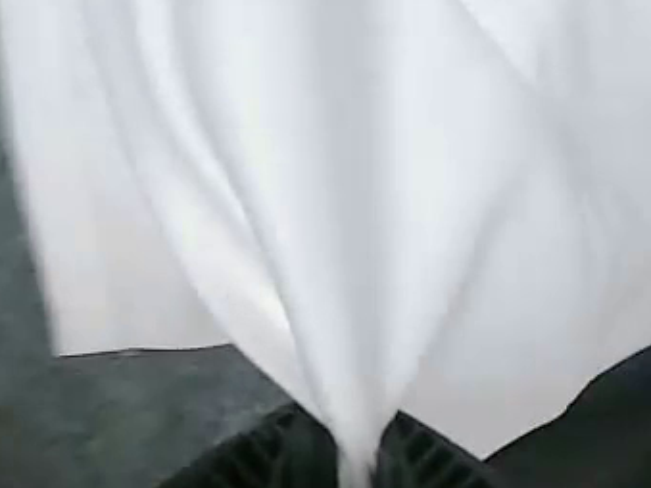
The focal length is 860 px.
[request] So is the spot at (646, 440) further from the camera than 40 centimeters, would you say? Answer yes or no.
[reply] No.
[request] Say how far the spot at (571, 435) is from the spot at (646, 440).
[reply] Just about 2.1 centimeters.
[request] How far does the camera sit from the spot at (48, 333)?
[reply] Around 22.8 centimeters.
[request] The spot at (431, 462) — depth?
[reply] Maybe 11.3 centimeters.
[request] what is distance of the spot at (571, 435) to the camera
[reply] 23.7 centimeters.
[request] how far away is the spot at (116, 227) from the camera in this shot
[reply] Around 22.1 centimeters.
